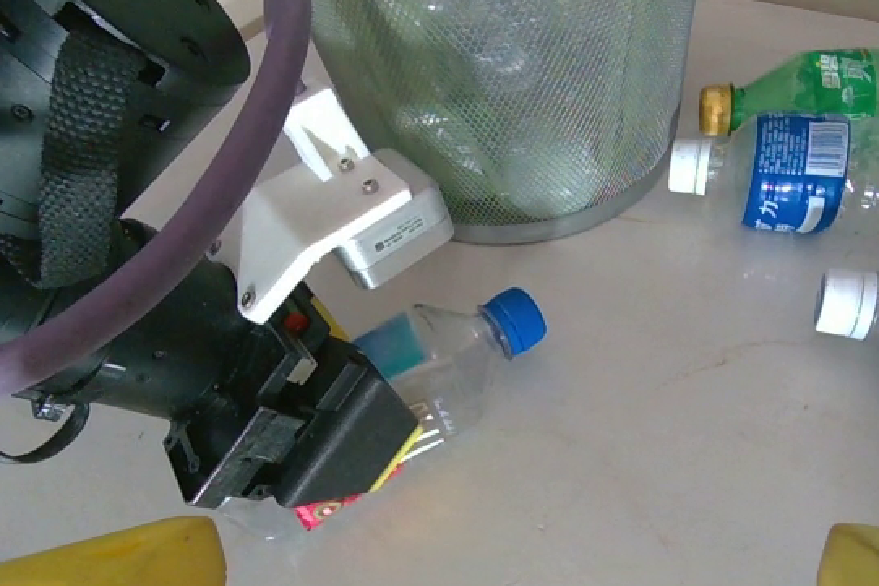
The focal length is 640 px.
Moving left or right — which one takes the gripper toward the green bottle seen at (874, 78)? right
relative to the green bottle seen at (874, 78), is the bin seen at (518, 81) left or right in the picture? left
